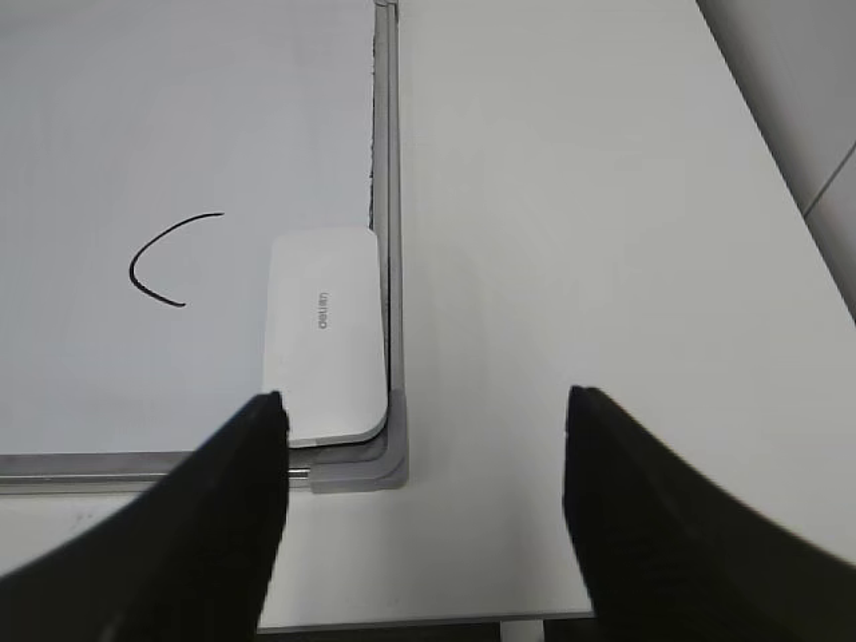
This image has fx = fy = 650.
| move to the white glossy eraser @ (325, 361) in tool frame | Left 48mm; down 97mm; forward 196mm. |
